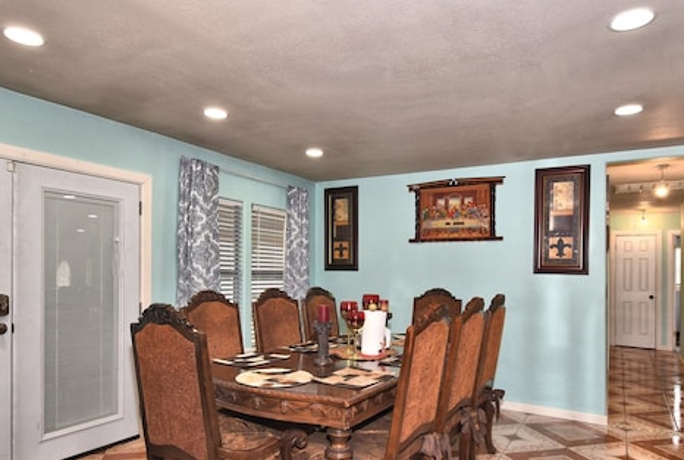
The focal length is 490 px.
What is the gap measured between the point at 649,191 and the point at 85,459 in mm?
6951

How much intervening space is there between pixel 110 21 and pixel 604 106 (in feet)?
9.22

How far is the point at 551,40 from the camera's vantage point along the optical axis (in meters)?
2.26

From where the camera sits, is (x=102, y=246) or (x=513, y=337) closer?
(x=102, y=246)

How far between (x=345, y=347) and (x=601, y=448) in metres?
2.09

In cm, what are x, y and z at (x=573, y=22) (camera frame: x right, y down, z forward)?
(97, -86, 210)

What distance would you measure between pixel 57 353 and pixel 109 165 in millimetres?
1348

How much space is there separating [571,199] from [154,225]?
362 cm

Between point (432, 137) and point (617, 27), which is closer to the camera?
point (617, 27)

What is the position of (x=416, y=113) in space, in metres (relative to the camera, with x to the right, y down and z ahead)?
(0.50, -0.77, 3.33)

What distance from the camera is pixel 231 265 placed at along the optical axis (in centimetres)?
466

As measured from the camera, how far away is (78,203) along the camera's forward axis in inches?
134

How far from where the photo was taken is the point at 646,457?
3.35 meters

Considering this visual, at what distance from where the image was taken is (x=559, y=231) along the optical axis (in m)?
4.51

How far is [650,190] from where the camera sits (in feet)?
20.9

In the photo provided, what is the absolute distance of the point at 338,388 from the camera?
7.08ft

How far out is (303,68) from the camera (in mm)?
2606

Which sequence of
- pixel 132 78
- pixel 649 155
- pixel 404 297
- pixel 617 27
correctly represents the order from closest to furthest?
pixel 617 27, pixel 132 78, pixel 649 155, pixel 404 297

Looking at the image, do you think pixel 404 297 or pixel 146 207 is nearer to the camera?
pixel 146 207

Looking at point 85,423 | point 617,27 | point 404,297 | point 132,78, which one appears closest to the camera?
point 617,27

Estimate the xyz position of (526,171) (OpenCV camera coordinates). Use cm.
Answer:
(176, -55, 470)

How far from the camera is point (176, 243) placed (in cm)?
400

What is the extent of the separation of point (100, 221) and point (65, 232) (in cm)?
26
